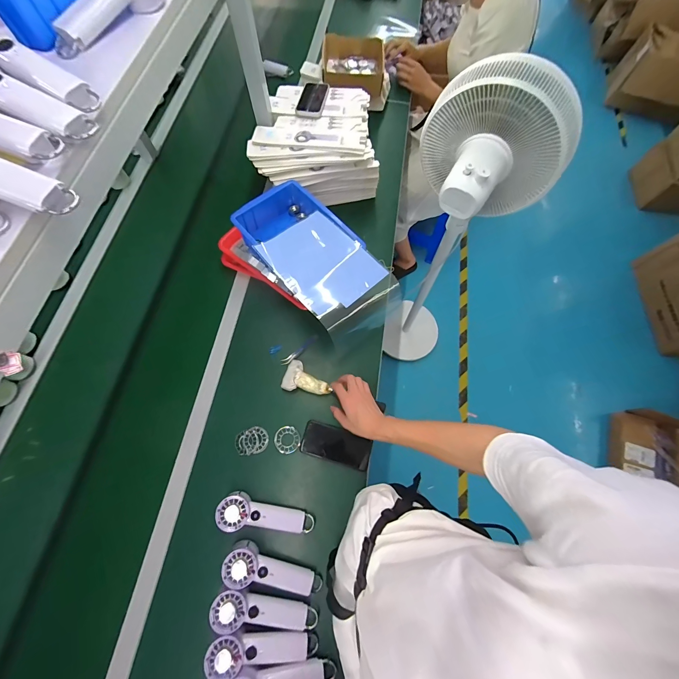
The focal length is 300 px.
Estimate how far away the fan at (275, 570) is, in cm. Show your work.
Opposite edges: (220, 570), (322, 580)
Real size ≈ 20.5 cm
Size in pixels = sqrt((322 - 220)^2 + (580 - 570)^2) = 102 px
Depth = focal length * real size / size in pixels = 300 * 20.5 / 102 = 60.3 cm
